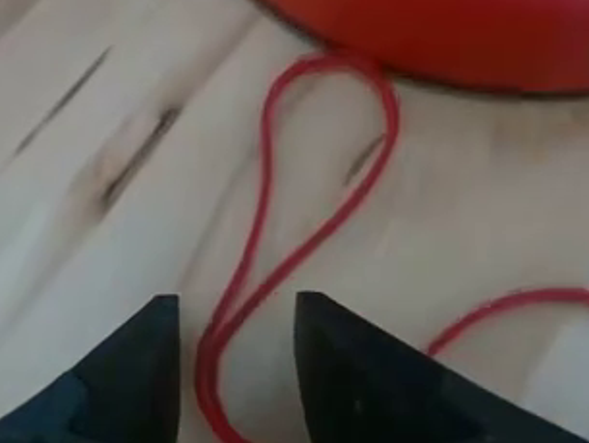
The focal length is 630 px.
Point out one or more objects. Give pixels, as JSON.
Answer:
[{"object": "red band", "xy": [298, 225]}]

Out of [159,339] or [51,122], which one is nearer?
[159,339]

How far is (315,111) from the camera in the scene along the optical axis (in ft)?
0.374

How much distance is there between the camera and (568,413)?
101mm

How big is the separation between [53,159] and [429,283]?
0.224 ft

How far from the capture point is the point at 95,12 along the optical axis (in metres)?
0.118

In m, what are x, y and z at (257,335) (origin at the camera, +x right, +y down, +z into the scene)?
(-0.006, 0.018, 0.101)

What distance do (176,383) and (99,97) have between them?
0.057 m

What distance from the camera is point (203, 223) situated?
106 millimetres

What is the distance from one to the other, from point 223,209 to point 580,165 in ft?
0.197

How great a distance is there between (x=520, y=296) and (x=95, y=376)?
6.8 centimetres

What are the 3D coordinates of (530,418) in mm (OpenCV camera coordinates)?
(24, 20, 69)

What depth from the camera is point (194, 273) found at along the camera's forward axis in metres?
0.104

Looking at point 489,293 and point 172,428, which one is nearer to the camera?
point 172,428

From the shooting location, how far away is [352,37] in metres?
0.115

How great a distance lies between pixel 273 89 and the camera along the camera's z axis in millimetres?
115

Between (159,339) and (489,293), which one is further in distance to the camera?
(489,293)

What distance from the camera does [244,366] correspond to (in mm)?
100
